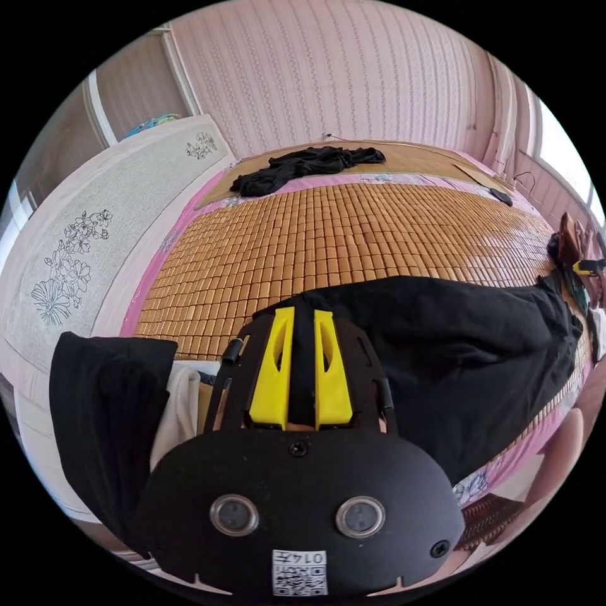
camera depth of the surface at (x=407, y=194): 20.2 inches.
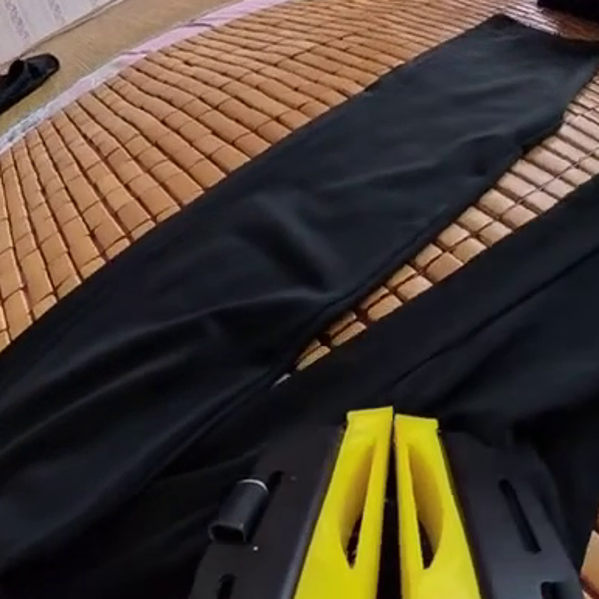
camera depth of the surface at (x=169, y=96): 21.4 inches.
